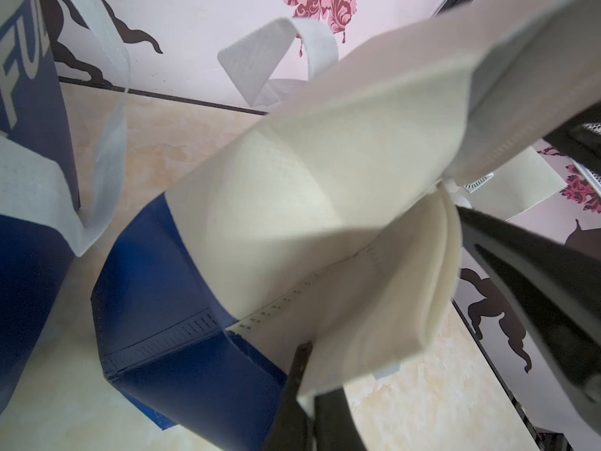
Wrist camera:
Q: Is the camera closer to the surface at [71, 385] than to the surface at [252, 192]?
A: no
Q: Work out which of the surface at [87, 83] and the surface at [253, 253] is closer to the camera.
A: the surface at [253, 253]
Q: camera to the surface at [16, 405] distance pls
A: about 181 mm
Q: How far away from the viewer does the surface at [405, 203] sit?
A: about 71 mm
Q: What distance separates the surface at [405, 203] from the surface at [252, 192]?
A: about 43 mm
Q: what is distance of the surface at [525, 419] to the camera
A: about 465 mm
